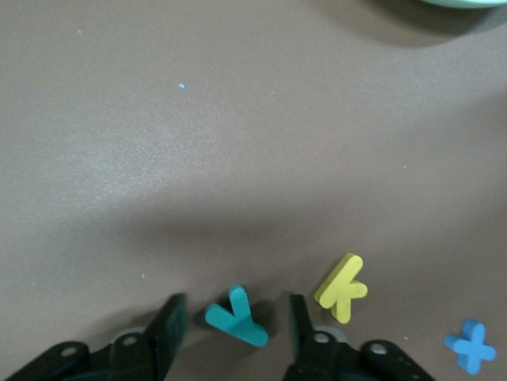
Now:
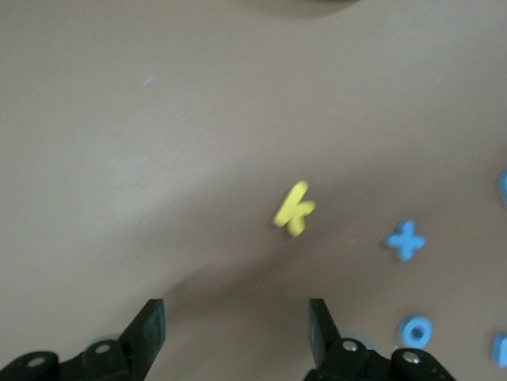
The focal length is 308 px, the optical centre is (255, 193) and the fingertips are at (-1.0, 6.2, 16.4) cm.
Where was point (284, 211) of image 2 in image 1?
[330, 288]
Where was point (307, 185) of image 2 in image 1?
[362, 263]
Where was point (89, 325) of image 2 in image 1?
out of view
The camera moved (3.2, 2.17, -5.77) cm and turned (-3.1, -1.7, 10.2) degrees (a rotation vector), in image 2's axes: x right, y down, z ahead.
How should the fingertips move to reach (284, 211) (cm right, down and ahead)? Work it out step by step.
In image 1: (330, 288)
Lens distortion: small
With the camera's turn undone = (330, 288) rotated by (3.1, 1.7, -10.2) degrees = (353, 255)
Disparity in x = 353 - 284 = 69 px
Pixels from centre = 353 - 255 = 98 px
Depth = (focal length × move right - pixels from centre × move ahead) / disparity = (308 × 3.2 - 98 × (-5.77)) / 69 = (985.6 - (-565.46)) / 69 = 1551.06 / 69 = 22.5 cm
Right of the camera = (x - centre x) × depth / focal length = (284 - 255) × 22.5 / 308 = 2.1 cm
Down from the camera = (y - centre y) × depth / focal length = (211 - 193) × 22.5 / 308 = 1.3 cm
From the fingertips = (right, down, depth) - fingertips = (2.1, 1.3, 22.5) - (-1.0, 6.2, 16.4) = (3.1, -4.9, 6.1) cm
Between the fingers? no
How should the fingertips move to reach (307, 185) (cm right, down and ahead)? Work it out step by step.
In image 1: (362, 263)
Lens distortion: small
With the camera's turn undone = (362, 263) rotated by (3.1, 1.7, -10.2) degrees = (381, 226)
Disparity in x = 381 - 307 = 74 px
Pixels from centre = 381 - 255 = 126 px
Depth = (focal length × move right - pixels from centre × move ahead) / disparity = (308 × 3.2 - 126 × (-5.77)) / 74 = (985.6 - (-727.02)) / 74 = 1712.62 / 74 = 23.1 cm
Right of the camera = (x - centre x) × depth / focal length = (307 - 255) × 23.1 / 308 = 3.9 cm
Down from the camera = (y - centre y) × depth / focal length = (185 - 193) × 23.1 / 308 = -0.6 cm
From the fingertips = (right, down, depth) - fingertips = (3.9, -0.6, 23.1) - (-1.0, 6.2, 16.4) = (4.9, -6.8, 6.7) cm
Between the fingers? no
